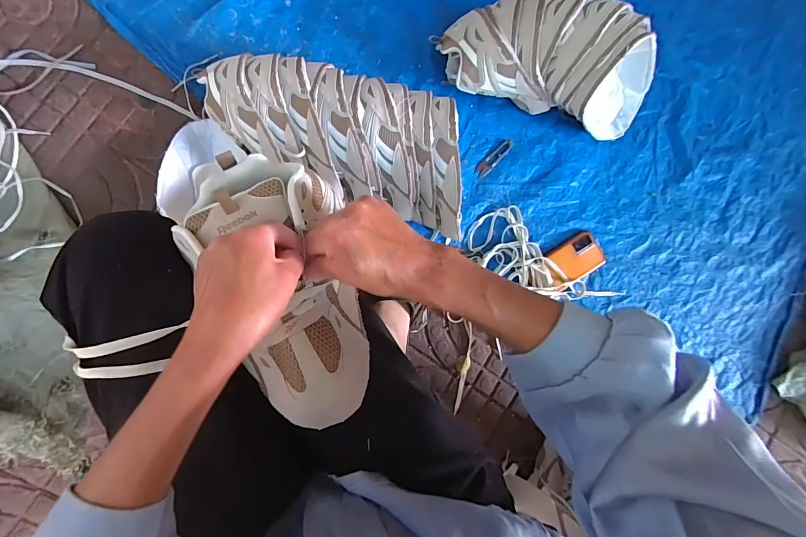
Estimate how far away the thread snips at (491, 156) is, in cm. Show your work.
Edge pixels: (512, 140), (477, 177)
True span: about 10.1 cm
Apparent span = sqrt((512 - 477)^2 + (177 - 140)^2) = 51 px
Focal length: about 380 px
Depth = focal length * true span / apparent span = 380 * 10.1 / 51 = 75.3 cm
